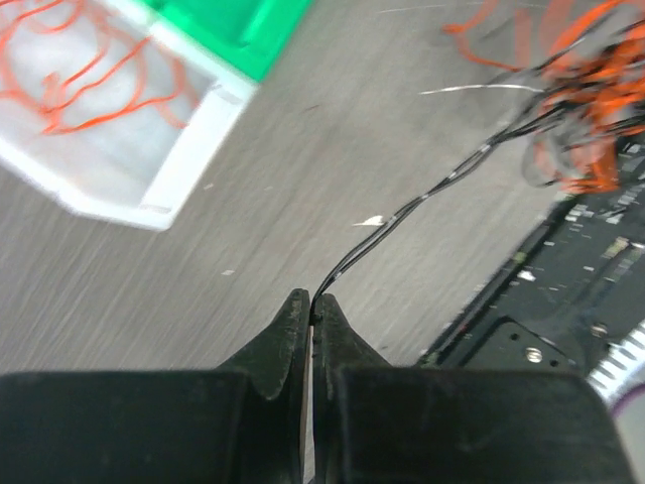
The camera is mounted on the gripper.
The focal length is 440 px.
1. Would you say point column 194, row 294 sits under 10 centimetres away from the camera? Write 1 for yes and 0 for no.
0
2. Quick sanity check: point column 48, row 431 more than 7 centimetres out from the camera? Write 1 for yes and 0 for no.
0
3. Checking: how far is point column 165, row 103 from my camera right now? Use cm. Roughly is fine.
31 centimetres.
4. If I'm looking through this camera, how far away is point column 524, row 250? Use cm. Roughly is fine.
33 centimetres.
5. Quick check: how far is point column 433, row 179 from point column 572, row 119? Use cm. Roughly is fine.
10 centimetres.
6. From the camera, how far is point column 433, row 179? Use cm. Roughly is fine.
32 centimetres.
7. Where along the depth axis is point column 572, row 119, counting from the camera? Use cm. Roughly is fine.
30 centimetres.
